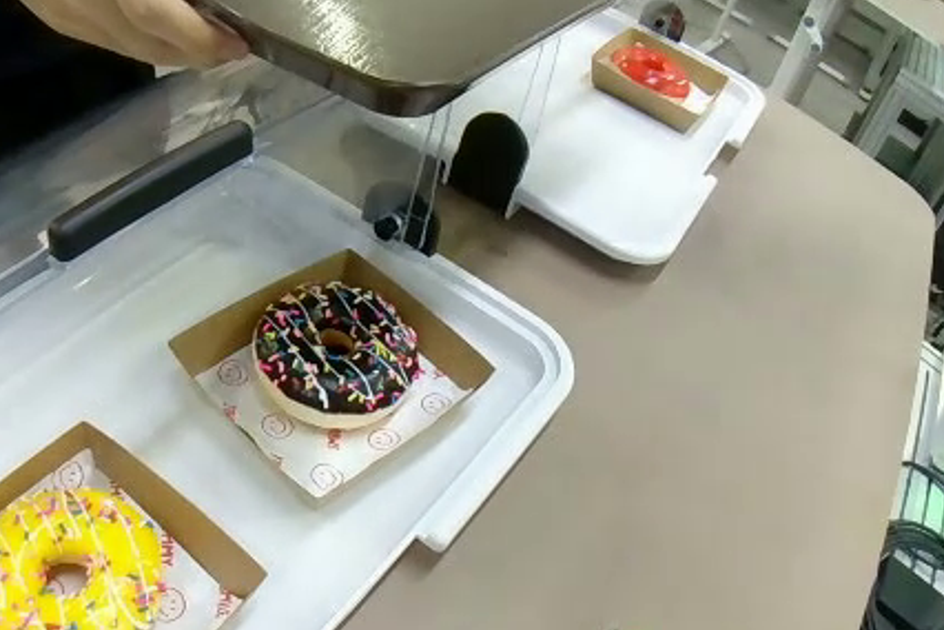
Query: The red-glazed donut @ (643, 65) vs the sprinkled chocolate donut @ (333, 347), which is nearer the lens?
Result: the sprinkled chocolate donut
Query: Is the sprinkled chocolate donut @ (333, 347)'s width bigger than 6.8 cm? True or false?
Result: true
